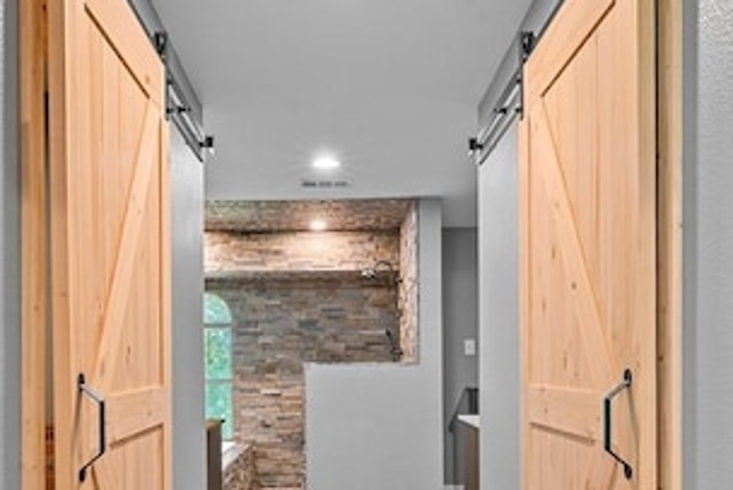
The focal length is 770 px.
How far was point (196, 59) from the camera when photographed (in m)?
3.11

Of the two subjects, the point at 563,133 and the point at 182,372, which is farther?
the point at 182,372

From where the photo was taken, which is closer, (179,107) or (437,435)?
(179,107)

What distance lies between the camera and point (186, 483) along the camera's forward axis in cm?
299

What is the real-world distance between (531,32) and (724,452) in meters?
1.59

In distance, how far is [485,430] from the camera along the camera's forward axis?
3.38m

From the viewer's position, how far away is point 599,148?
1883 mm

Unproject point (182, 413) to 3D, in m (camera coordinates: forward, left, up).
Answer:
(2.91, 0.72, -0.66)

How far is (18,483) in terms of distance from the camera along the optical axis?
140 centimetres

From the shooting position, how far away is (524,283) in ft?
8.22

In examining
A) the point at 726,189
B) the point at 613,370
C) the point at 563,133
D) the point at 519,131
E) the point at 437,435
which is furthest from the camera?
the point at 437,435

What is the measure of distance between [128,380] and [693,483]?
136cm

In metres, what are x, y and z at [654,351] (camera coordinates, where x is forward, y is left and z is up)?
(1.57, -0.58, -0.22)

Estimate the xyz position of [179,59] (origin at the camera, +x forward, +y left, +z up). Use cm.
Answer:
(311, 73, 71)

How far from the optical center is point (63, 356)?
1.52 meters

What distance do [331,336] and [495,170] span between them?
188 inches

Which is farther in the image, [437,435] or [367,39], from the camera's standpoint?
[437,435]

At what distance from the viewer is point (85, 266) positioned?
166 centimetres

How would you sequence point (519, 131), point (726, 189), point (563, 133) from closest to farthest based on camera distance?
1. point (726, 189)
2. point (563, 133)
3. point (519, 131)

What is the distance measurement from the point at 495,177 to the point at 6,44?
7.04 feet

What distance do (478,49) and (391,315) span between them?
4922 mm

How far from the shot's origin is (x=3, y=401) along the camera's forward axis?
1372 millimetres

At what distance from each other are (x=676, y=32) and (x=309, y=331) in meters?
6.41
